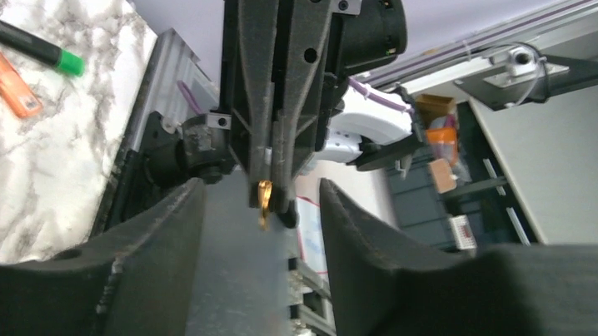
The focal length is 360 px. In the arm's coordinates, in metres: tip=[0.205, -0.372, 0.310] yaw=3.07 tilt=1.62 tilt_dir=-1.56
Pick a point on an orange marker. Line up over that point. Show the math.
Orange marker: pixel (11, 86)
Spot straight below the gripper: left of the image
Offset right in the image ≈ -0.035 m (as if seen from straight overhead; perspective puts the point's pixel right of the landing spot)
Offset up in the image ≈ 0.207 m
Image right, in the arm's axes = (cos(yaw), sin(yaw)) = (cos(3.07), sin(3.07)) = (-0.997, 0.072)
Image up, in the arm's axes = (-sin(yaw), cos(yaw)) = (-0.072, -0.997)
Move = offset right · image right + offset up · image up = -0.035 · (-0.997, 0.072) + 0.207 · (-0.072, -0.997) = (0.020, -0.209) m
Target = tip + move = (0.205, -0.372) + (0.020, -0.209) = (0.225, -0.581) m
Length of the move = √(0.020² + (-0.209)²) = 0.210 m
Lined up before the move (within 0.02 m)? 0.210 ≥ 0.02, so no
